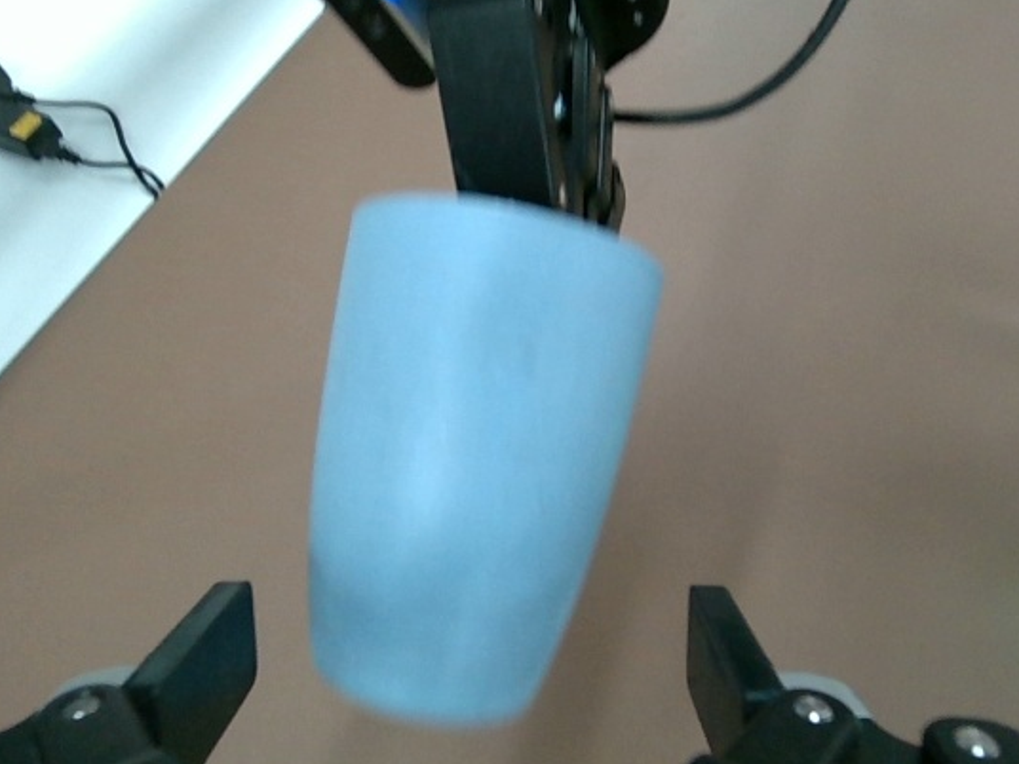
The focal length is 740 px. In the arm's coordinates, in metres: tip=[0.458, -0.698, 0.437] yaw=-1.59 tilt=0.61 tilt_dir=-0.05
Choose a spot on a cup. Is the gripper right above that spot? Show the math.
Cup: at (474, 474)
Where the gripper would land: (478, 654)
Gap right in the picture ≈ 0.000 m
Gap up in the picture ≈ 0.042 m
Picture right, in the arm's axes = (cos(yaw), sin(yaw)) = (cos(-1.59), sin(-1.59)) = (-0.019, -1.000)
Picture up, in the arm's axes = (-sin(yaw), cos(yaw)) = (1.000, -0.019)
Move = gap right × picture right + gap up × picture up = 0.000 × (-0.019, -1.000) + 0.042 × (1.000, -0.019) = (0.042, -0.001) m
Goal = tip + move = (0.458, -0.698) + (0.042, -0.001) = (0.500, -0.699) m
Distance to move = √(0.042² + (-0.001)²) = 0.042 m
Lined up (within 0.02 m)? 0.042 ≥ 0.02, so no
